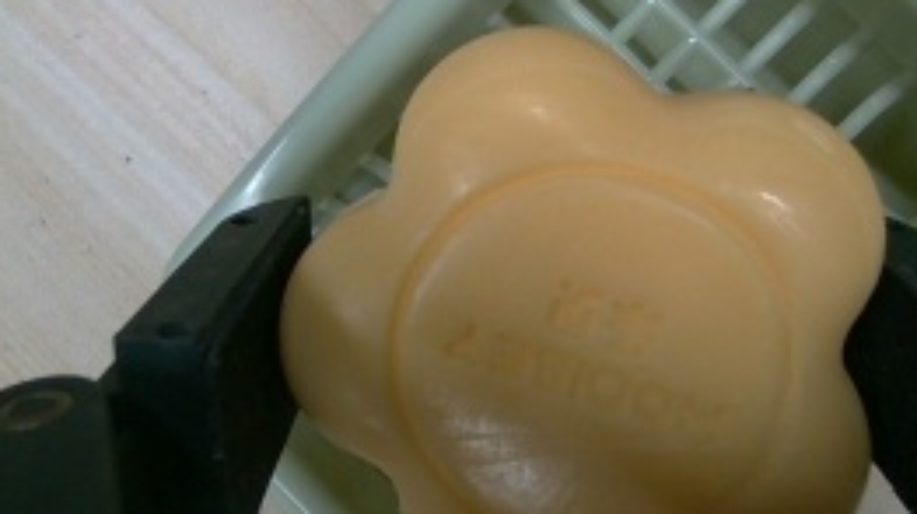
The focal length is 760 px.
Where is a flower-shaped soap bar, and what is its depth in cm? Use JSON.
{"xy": [568, 312], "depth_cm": 7.0}
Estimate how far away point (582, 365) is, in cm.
7.0
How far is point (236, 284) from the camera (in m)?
0.07
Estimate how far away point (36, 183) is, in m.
0.15
